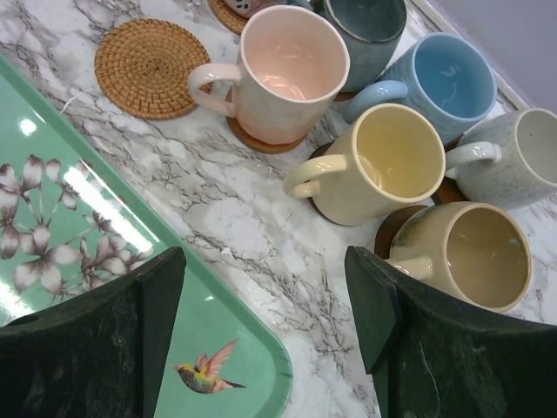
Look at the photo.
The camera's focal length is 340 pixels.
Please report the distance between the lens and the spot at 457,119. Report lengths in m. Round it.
0.30 metres

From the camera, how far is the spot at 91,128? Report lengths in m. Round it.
0.30 metres

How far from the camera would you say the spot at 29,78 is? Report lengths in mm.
300 millimetres

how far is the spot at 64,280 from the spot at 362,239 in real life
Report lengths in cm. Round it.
27 centimetres

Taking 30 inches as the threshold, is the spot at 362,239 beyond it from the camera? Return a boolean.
false

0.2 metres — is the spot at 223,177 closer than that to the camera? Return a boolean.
false

